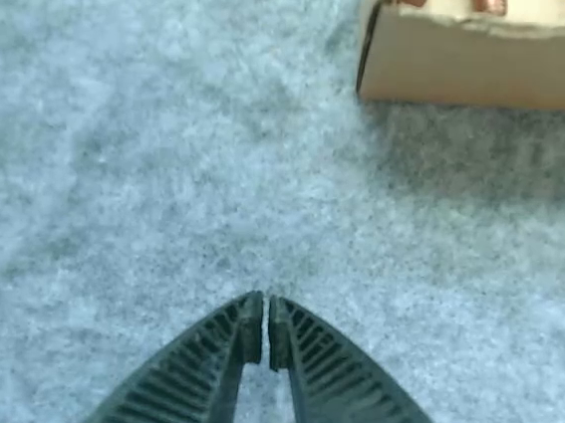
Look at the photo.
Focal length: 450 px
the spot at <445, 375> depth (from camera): 13.1 centimeters
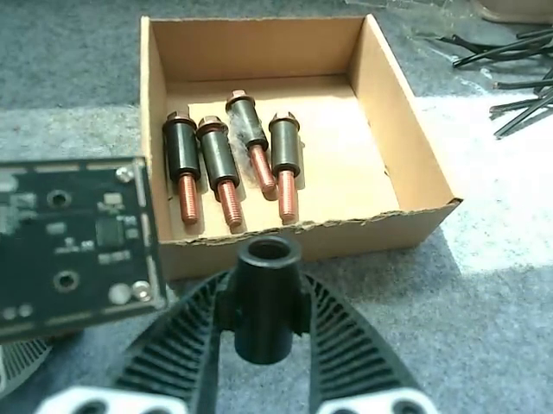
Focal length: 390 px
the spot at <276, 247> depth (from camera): 11.2 centimeters
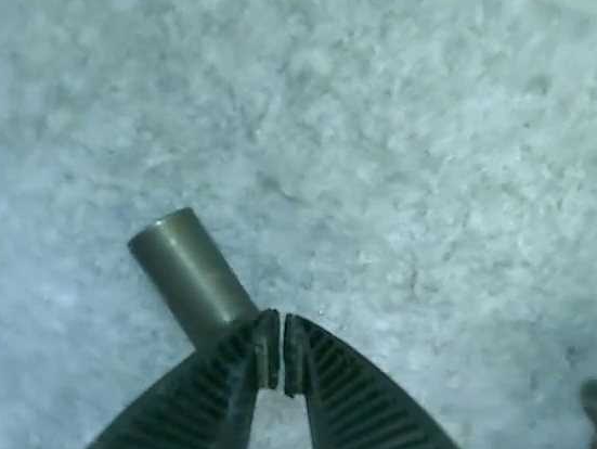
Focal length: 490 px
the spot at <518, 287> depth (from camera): 13.0 centimeters
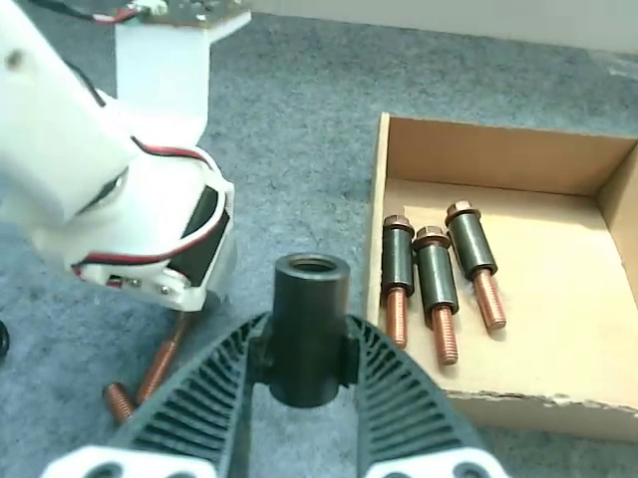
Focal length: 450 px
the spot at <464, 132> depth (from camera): 26.0 centimeters
